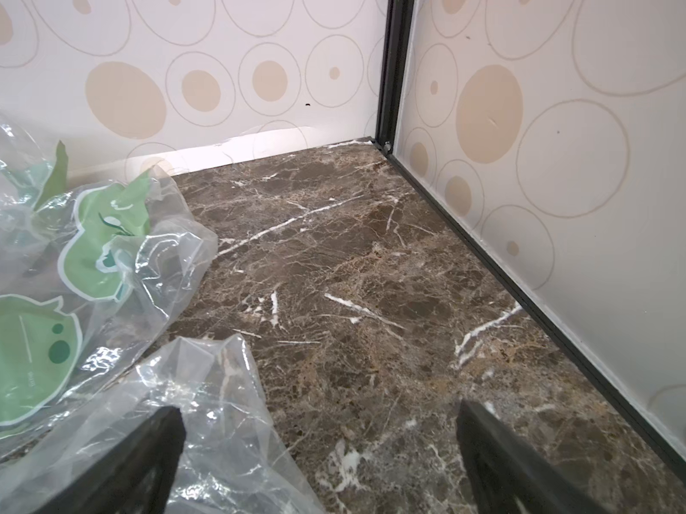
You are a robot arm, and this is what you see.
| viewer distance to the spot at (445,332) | 28 cm |
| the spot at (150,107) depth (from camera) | 43 cm |
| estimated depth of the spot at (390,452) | 21 cm |
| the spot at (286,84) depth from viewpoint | 48 cm |
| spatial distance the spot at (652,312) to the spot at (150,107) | 64 cm |
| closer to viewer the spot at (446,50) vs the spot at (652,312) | The spot at (652,312) |
